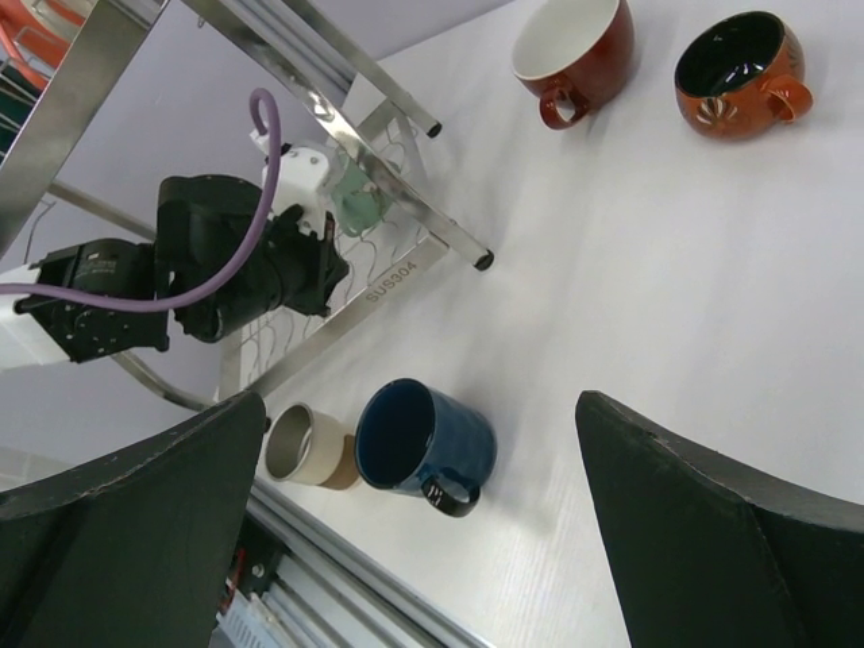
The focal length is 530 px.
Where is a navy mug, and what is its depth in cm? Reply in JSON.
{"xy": [442, 448], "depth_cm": 39.2}
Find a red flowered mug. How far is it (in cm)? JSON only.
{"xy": [748, 50], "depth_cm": 39.1}
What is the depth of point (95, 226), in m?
0.770
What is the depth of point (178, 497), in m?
0.098
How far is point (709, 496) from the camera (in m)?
0.080
